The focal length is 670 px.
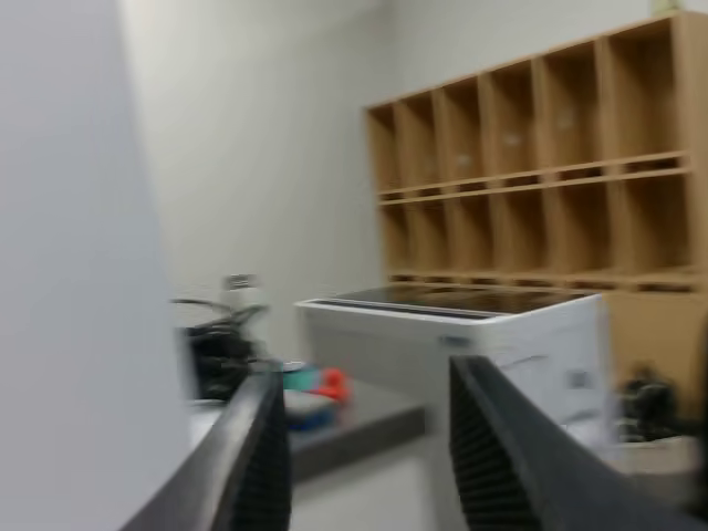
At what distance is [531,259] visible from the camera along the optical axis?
246.1 cm

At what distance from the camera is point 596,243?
7.573 ft

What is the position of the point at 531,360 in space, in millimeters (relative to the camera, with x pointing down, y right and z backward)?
(143, 267, -1028)

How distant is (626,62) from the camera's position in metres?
2.086

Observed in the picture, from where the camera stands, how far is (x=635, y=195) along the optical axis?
2.129 meters

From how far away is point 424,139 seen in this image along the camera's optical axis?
278.2cm

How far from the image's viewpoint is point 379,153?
9.319ft

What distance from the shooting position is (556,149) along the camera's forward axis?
2277 mm

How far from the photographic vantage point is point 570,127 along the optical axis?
228.1 cm

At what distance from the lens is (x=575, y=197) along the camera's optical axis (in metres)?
2.304
